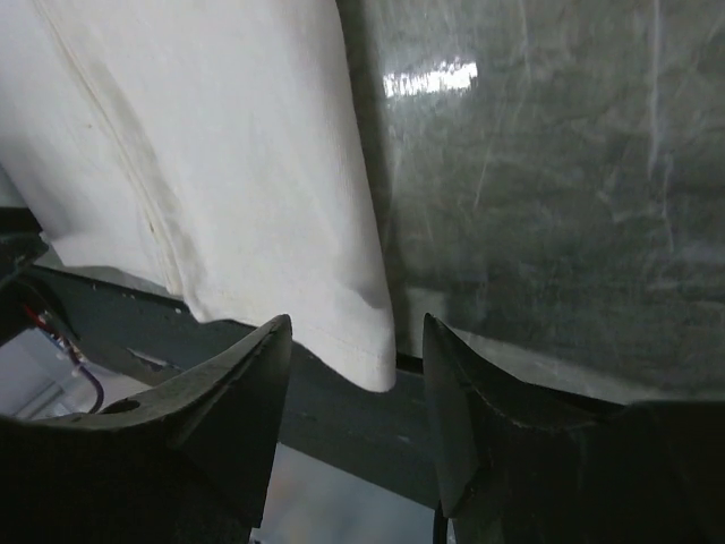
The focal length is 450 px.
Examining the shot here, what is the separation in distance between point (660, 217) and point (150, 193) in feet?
0.65

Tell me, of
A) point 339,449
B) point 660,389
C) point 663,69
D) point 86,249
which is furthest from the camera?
point 86,249

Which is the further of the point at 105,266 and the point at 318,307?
the point at 105,266

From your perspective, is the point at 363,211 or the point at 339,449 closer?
the point at 363,211

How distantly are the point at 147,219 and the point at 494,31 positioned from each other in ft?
0.61

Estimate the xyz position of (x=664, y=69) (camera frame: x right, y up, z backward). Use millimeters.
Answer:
(53, 36, -80)

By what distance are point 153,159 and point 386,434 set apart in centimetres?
16.7

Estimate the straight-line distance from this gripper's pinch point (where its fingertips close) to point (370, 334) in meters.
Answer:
0.01

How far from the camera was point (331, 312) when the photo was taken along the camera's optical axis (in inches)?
6.75

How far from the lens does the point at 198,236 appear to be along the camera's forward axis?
0.20m

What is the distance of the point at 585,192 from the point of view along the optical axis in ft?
0.33

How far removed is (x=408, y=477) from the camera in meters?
0.24

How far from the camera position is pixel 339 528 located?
0.37m

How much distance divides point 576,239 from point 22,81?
0.24 m

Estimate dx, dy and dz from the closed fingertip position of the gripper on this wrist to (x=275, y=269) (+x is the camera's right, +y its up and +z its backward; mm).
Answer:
(-35, 19, -36)

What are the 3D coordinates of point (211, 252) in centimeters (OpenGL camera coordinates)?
(-7.5, 0.8, -20.6)

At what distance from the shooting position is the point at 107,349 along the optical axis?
409 mm

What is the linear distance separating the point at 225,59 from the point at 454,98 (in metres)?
0.07

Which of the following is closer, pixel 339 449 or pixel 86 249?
pixel 339 449

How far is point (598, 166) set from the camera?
3.80 inches

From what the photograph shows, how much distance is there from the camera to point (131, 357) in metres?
0.37

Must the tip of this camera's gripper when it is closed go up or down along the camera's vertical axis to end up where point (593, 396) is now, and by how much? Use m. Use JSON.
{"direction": "down", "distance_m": 0.021}

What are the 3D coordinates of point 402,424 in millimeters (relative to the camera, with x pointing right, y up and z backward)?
(15, -73, -209)

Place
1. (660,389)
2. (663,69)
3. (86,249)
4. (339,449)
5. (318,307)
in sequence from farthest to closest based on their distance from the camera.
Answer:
(86,249), (339,449), (318,307), (660,389), (663,69)

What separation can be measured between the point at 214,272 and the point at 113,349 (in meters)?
0.25

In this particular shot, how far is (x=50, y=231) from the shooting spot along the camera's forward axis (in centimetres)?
30.6

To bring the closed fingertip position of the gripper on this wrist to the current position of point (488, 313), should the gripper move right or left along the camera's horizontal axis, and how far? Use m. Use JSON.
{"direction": "right", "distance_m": 0.042}
